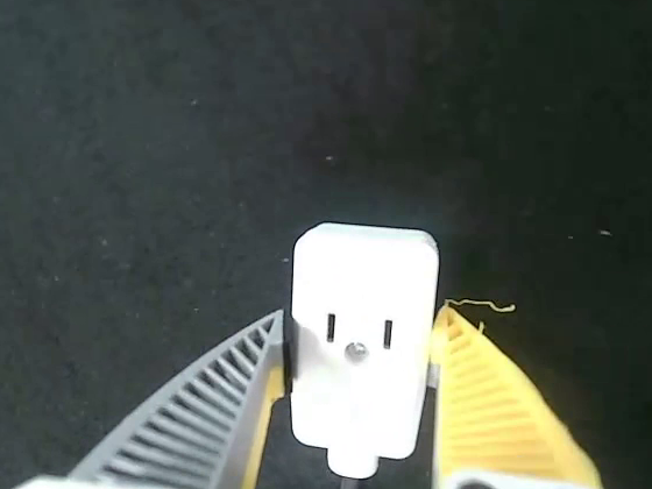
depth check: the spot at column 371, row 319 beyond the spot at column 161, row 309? No
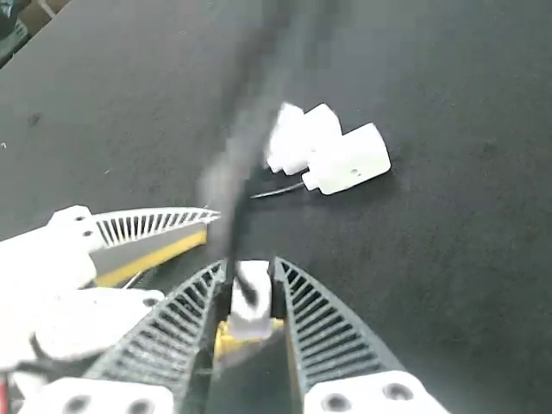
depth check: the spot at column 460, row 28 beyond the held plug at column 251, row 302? Yes
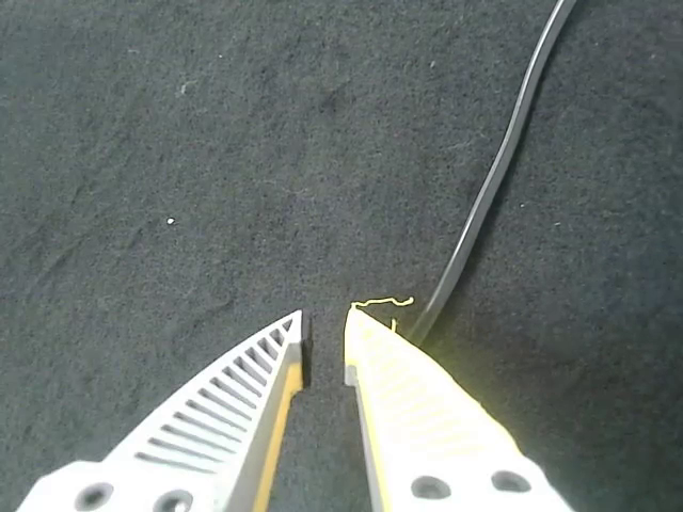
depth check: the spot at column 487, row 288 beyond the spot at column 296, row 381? Yes
